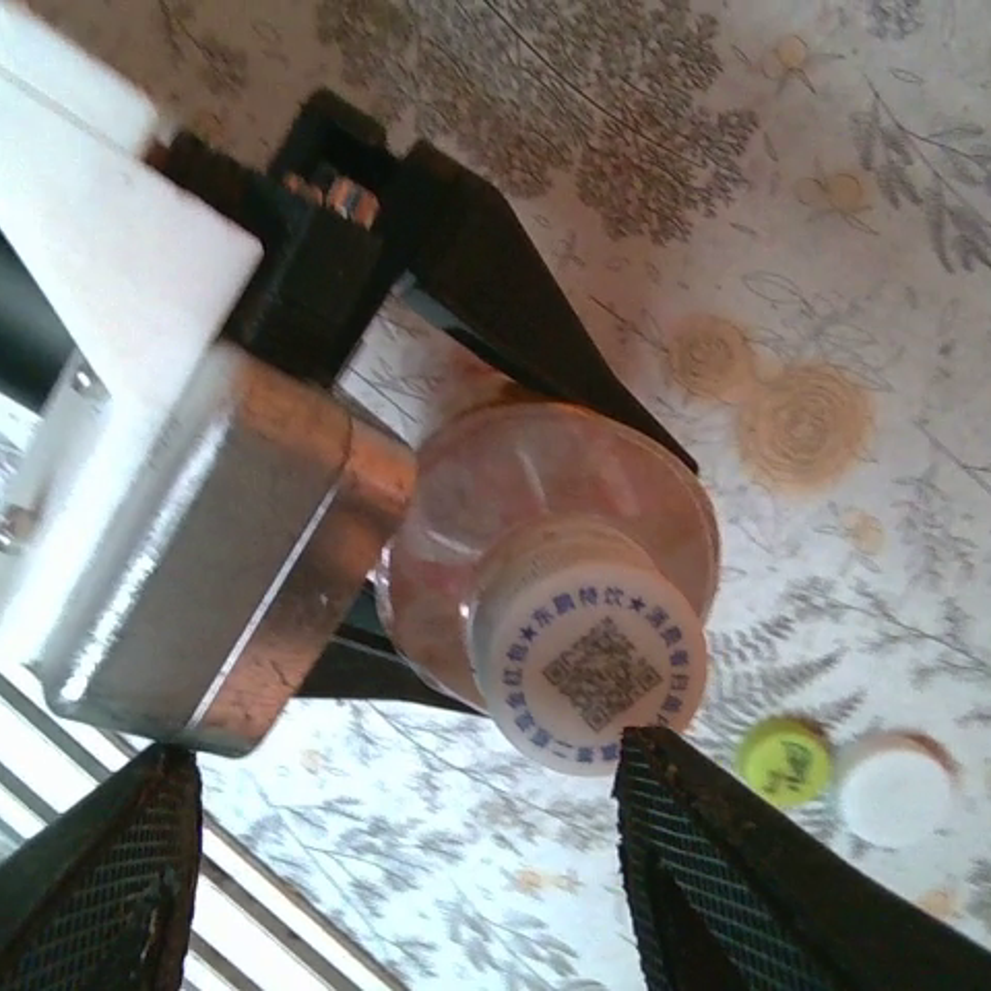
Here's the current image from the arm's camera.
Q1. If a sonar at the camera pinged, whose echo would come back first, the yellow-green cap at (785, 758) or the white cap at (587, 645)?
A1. the white cap

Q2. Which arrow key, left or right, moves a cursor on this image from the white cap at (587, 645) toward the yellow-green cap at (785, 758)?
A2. right

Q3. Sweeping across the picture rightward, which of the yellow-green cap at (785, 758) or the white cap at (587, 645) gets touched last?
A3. the yellow-green cap

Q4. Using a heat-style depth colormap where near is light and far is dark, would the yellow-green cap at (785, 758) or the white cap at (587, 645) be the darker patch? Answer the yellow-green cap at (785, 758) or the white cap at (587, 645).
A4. the yellow-green cap

